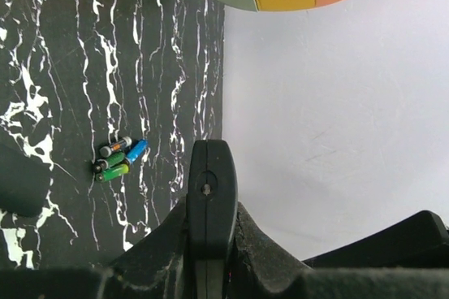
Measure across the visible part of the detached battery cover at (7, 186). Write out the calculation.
True size ≈ 3.8 cm
Endpoints: (0, 208), (19, 152)
Size in pixels = √((19 - 0)² + (208 - 152)²) = 59 px
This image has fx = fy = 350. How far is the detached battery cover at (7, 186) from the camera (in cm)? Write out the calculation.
Depth = focal length × true size / size in pixels = 350 × 3.8 / 59 = 22.5 cm
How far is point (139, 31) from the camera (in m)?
0.376
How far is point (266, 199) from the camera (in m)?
0.800
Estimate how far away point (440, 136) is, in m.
0.668
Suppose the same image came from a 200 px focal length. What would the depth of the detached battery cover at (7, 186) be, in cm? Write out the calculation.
Depth = focal length × true size / size in pixels = 200 × 3.8 / 59 = 12.9 cm
